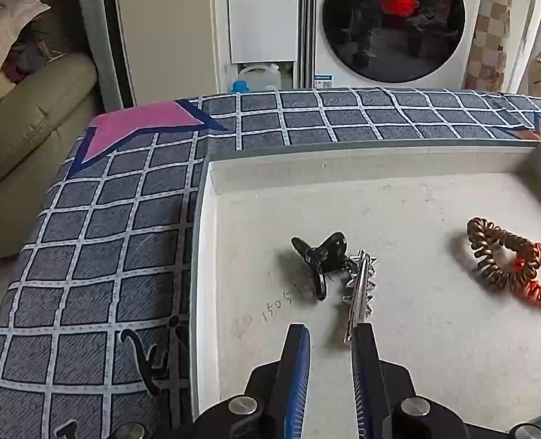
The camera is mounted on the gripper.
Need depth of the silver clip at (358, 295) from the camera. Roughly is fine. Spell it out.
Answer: eight inches
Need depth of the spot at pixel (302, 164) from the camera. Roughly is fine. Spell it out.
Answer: eleven inches
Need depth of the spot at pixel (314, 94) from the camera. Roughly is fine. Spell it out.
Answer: sixteen inches
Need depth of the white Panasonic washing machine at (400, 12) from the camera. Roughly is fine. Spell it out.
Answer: forty-one inches
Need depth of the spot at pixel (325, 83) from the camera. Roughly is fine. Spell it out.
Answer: forty-nine inches
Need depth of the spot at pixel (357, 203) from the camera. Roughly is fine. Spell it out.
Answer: ten inches
